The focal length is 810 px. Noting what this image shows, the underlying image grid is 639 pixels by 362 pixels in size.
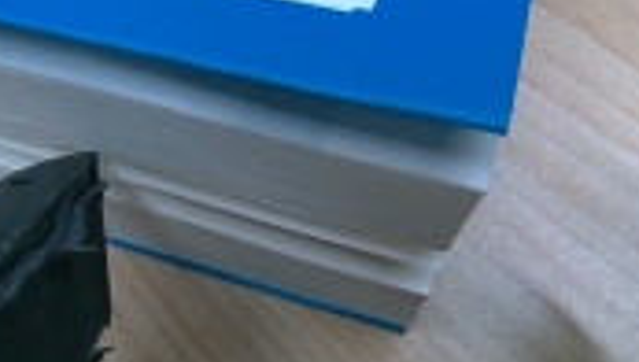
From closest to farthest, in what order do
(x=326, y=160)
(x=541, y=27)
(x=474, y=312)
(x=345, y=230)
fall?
(x=326, y=160), (x=345, y=230), (x=474, y=312), (x=541, y=27)

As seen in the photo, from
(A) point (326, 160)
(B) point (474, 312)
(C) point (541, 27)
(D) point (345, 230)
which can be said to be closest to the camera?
(A) point (326, 160)

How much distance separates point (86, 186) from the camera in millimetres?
84

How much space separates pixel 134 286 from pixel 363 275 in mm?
35

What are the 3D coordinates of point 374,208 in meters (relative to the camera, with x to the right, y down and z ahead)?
(0.006, 0.003, 0.081)

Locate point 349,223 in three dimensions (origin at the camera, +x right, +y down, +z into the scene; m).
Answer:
(0.004, 0.005, 0.097)

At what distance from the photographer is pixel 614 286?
0.121 metres

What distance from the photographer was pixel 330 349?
0.116m

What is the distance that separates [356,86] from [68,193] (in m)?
0.032

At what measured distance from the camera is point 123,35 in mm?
72

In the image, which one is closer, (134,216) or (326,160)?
(326,160)

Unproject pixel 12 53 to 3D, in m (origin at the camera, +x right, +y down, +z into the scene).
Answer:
(-0.029, -0.012, 0.077)

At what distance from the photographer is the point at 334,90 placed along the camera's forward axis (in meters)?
0.069

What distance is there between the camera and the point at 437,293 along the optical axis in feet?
0.392

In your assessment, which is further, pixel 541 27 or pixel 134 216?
pixel 541 27

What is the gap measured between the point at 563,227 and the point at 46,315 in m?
0.081

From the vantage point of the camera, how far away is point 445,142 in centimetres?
7.3

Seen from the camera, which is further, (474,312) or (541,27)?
(541,27)

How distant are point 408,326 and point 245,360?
0.92 inches

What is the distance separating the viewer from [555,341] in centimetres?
11.7

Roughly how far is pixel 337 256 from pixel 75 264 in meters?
0.033

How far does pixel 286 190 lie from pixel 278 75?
0.016 m

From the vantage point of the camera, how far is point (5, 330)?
0.066 m
